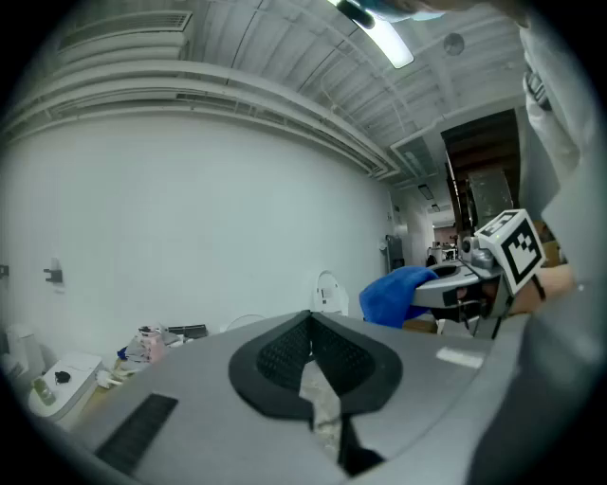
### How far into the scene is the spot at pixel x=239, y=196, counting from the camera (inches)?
The camera is 45.9 in from the spot at pixel x=239, y=196.

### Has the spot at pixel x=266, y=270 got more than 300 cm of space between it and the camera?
nope

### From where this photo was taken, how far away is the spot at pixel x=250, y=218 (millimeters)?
1205 mm from the camera.

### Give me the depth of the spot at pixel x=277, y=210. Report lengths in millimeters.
Estimated at 1354 mm.

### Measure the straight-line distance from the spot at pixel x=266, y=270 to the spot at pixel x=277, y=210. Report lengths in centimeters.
Roughly 57.5 cm in a straight line.

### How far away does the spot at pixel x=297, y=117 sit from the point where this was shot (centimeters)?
Close to 125.6 cm.

